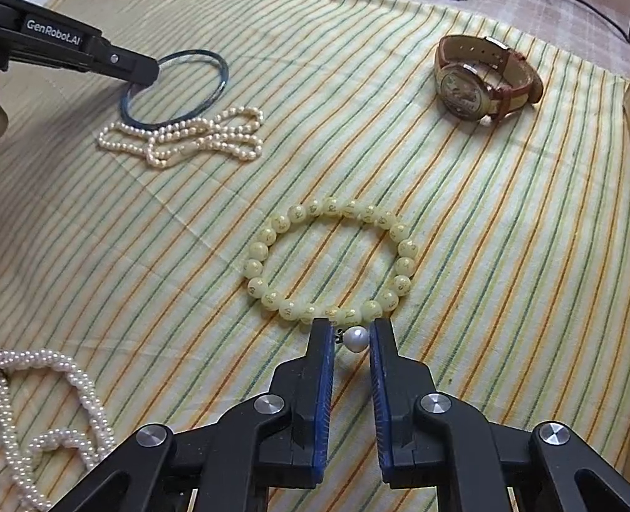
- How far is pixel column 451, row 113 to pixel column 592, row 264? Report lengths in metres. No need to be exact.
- 0.10 metres
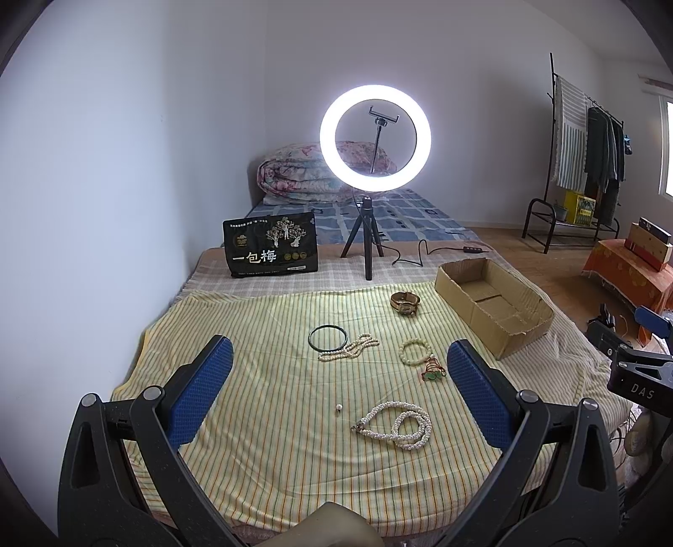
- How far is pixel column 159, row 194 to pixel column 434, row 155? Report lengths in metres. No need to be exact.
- 1.81 metres
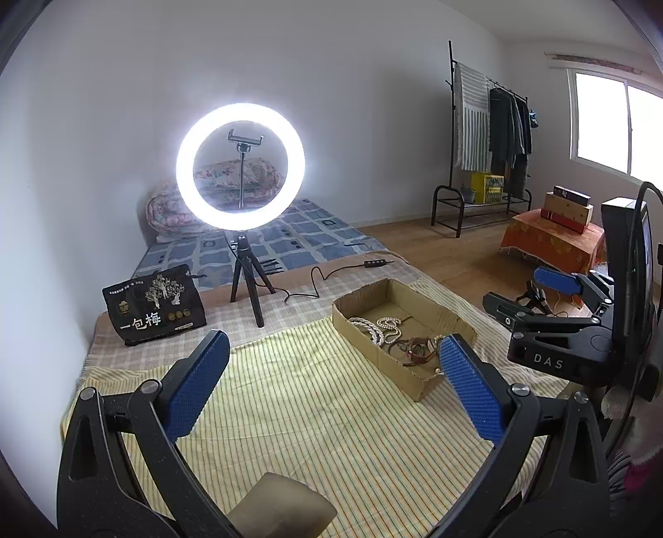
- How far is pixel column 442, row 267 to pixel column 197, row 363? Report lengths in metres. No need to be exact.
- 1.54 metres
